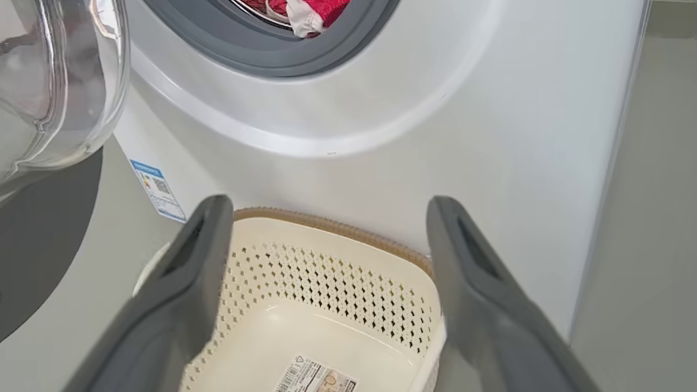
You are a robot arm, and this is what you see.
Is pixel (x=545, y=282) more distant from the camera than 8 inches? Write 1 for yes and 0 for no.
1
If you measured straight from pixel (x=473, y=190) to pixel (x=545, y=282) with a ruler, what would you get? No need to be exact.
4 inches
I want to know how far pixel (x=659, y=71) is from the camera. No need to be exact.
34 inches
